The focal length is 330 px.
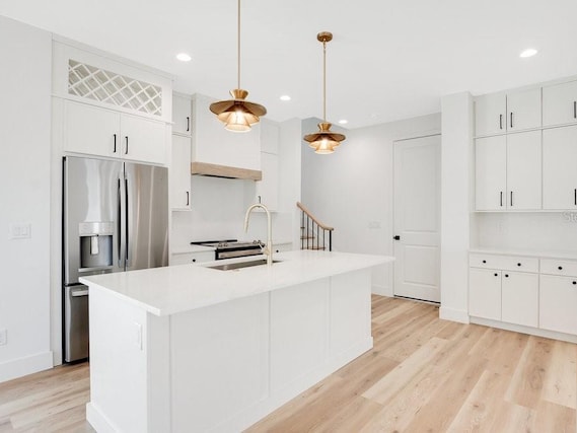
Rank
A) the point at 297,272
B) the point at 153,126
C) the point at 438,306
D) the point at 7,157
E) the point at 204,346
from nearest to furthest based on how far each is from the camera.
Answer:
1. the point at 204,346
2. the point at 297,272
3. the point at 7,157
4. the point at 153,126
5. the point at 438,306

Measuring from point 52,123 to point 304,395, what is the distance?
9.75ft

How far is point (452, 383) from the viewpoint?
250 cm

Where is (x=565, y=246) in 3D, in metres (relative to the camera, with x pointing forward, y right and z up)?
(3.66, 3.14, -0.34)

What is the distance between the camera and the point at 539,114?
3597 mm

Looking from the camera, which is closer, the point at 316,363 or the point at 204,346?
the point at 204,346

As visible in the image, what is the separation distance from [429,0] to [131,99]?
2.76 meters

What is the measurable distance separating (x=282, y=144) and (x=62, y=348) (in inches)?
148

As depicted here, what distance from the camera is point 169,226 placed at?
3.55 m

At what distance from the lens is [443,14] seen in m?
2.42

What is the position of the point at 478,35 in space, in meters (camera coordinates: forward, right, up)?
(2.68, 1.56, 1.48)

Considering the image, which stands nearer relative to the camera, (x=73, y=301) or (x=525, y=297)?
(x=73, y=301)

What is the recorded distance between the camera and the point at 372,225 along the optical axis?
5.47 meters

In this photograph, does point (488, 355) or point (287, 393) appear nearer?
point (287, 393)

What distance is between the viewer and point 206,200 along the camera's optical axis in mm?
4685

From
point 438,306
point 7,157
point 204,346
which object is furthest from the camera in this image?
point 438,306

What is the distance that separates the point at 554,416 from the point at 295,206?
12.3 feet

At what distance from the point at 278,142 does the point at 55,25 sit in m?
3.12

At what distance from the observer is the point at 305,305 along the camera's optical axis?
2.45 metres

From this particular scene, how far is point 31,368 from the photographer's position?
2.72 metres

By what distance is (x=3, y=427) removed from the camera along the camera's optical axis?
2.05 m

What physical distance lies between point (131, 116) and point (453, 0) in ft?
9.61

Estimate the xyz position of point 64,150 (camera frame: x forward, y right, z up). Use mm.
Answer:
(2912, -1910, 563)
